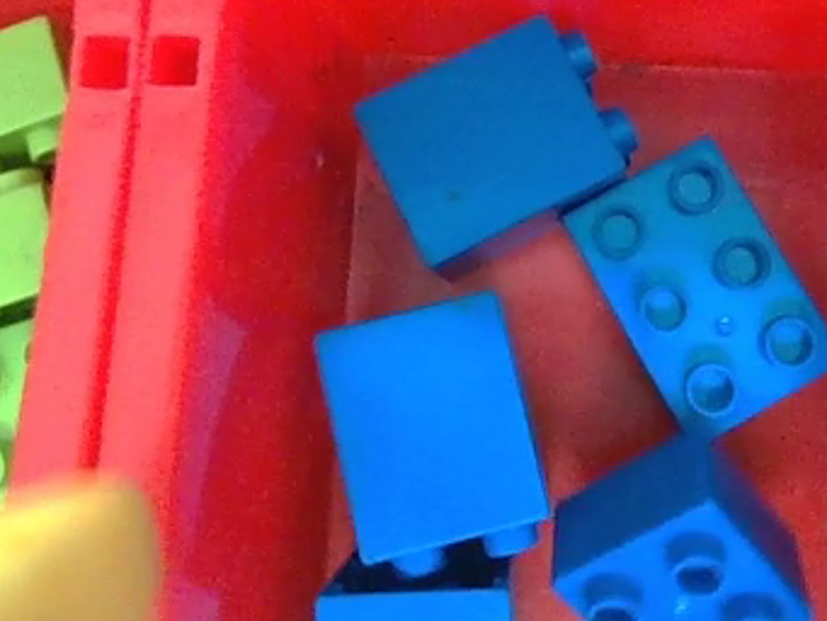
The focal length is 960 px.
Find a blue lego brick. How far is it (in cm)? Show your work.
Position in the image: (728, 335)
Edge pixels: (635, 177), (771, 403)
Apparent span = √((771 - 635)² + (403 - 177)²) = 264 px
Real span ≈ 4.7 cm
Distance = focal length · real span / apparent span = 960 · 4.7 / 264 = 17.1 cm
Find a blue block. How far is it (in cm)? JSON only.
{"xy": [675, 561], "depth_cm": 14.7}
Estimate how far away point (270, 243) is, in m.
0.144
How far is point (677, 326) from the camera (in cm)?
16.8
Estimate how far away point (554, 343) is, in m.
0.189
